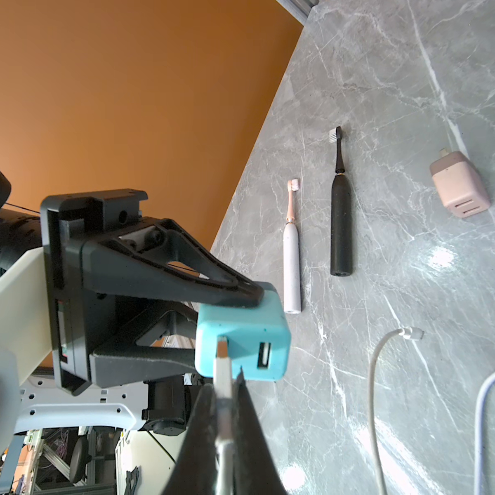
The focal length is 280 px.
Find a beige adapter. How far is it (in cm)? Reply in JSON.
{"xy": [457, 179], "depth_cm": 24.9}
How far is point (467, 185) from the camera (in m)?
0.242
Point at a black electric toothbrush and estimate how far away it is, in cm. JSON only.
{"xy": [341, 263], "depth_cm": 35.3}
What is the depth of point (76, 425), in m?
0.399
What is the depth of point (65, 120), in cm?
54.7
